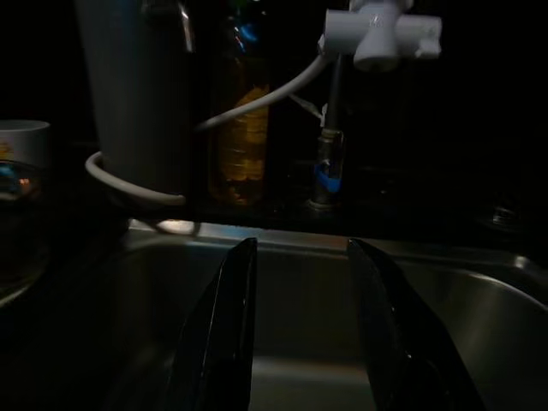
**please estimate depth for the spot at (138, 102)
Options: 7.4 inches | 3.5 inches | 15.5 inches | 1.7 inches**
15.5 inches

**I wonder if the spot at (325, 151) is further away from the camera than the spot at (76, 271).
Options: No | Yes**
Yes

**Which is closest to the camera between the spot at (274, 375) and the spot at (199, 318)?
Options: the spot at (274, 375) | the spot at (199, 318)**
the spot at (199, 318)

